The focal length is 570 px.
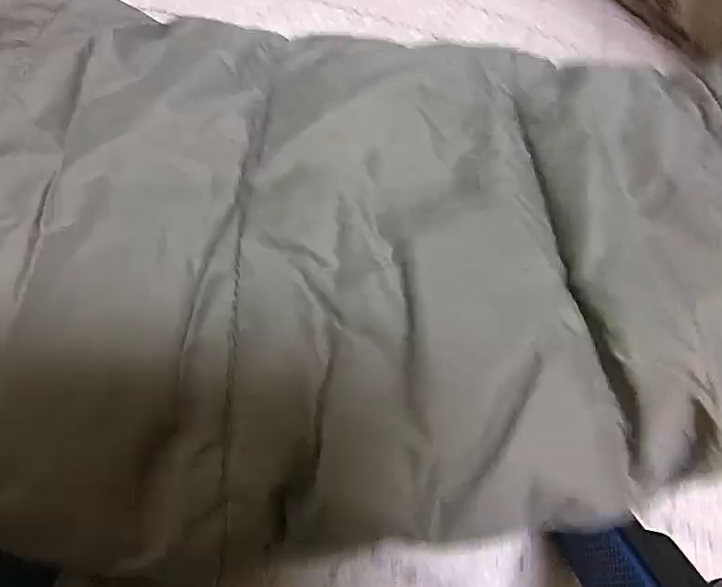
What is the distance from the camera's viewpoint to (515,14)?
227mm

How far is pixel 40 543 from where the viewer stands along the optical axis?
75mm

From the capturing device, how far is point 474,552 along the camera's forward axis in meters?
0.103

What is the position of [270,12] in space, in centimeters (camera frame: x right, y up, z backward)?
(-3.6, 11.7, -21.2)

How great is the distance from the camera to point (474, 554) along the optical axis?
0.103m

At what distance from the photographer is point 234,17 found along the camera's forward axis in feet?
0.685

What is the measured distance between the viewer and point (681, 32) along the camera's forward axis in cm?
23.4

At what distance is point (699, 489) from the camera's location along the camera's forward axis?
11.3 cm

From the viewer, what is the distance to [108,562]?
0.076 metres

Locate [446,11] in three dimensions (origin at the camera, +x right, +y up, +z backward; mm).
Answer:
(39, 122, -222)

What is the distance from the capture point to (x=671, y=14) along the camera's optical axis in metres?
0.235
